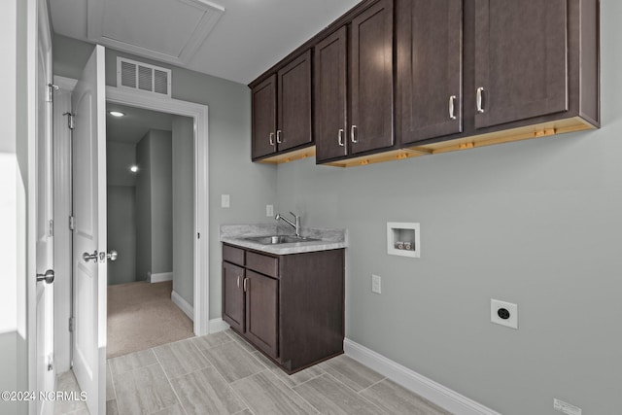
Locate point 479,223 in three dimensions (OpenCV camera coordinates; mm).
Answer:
(893, 82, 1663)

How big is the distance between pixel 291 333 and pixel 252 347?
0.65 meters

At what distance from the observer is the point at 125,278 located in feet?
18.9

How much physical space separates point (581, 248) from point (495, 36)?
0.97 meters

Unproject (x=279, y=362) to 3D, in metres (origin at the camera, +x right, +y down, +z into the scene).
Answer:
(-0.22, 1.07, 2.17)

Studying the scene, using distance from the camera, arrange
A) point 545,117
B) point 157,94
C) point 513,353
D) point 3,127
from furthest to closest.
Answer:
1. point 157,94
2. point 513,353
3. point 545,117
4. point 3,127

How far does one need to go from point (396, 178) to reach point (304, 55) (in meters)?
1.21

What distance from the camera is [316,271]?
2307 millimetres

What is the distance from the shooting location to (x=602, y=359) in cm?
128

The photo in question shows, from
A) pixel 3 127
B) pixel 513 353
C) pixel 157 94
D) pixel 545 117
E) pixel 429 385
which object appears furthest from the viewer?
pixel 157 94

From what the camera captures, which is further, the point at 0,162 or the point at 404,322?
the point at 404,322

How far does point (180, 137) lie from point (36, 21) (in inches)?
111

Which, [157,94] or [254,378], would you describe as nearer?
[254,378]

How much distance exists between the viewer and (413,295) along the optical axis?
78.5 inches

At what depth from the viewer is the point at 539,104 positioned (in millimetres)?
1229

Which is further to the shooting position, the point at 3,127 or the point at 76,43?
the point at 76,43

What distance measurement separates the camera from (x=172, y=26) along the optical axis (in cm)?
220

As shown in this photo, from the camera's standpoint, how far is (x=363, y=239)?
233 cm

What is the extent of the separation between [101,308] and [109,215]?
5010 mm

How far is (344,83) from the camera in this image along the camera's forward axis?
6.83ft

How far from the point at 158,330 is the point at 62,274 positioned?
3.55ft

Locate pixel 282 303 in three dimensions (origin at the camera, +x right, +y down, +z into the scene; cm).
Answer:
(-20, 66, 214)

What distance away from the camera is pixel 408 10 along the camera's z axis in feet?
5.54
